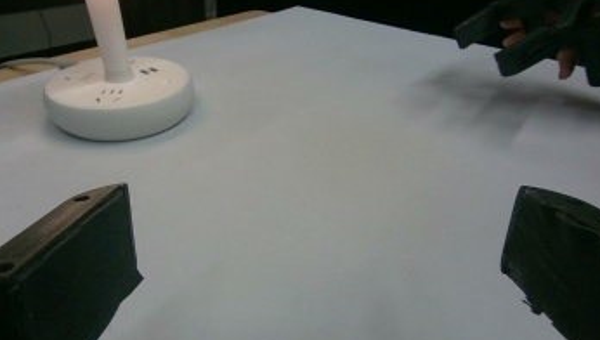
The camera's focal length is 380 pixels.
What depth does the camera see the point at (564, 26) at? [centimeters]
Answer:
Maybe 30.1 cm.
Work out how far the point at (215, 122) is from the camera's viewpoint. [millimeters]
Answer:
Looks like 322 mm.
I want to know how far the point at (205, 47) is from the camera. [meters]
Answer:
Around 0.485 m.
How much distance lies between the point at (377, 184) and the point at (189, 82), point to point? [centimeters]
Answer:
Somewhere around 18.2 cm.
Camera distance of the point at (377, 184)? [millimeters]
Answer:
Somewhere near 263 mm.
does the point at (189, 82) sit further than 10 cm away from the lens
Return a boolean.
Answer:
True
